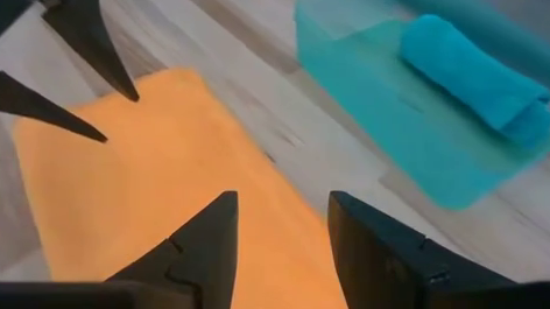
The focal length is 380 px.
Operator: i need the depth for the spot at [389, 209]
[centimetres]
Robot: 32.7
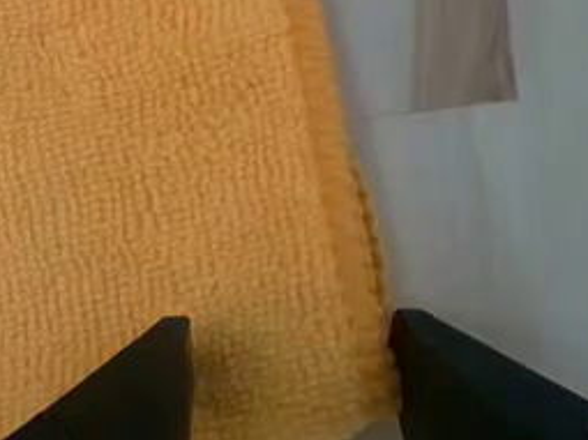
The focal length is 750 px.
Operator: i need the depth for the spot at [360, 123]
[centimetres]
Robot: 12.2
